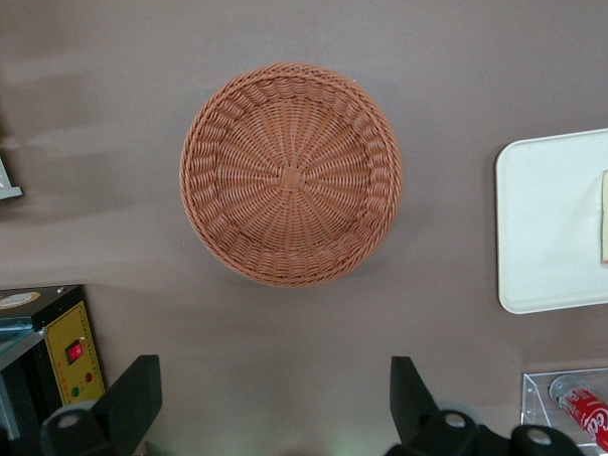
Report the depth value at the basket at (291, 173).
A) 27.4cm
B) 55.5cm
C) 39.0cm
B
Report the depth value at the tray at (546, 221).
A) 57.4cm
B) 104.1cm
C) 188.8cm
A
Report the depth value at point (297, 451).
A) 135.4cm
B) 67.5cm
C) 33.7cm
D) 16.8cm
B
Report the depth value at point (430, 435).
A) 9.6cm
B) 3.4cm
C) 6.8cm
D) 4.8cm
A
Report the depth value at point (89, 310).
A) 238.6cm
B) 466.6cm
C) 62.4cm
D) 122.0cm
C
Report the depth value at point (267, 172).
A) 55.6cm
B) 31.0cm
A
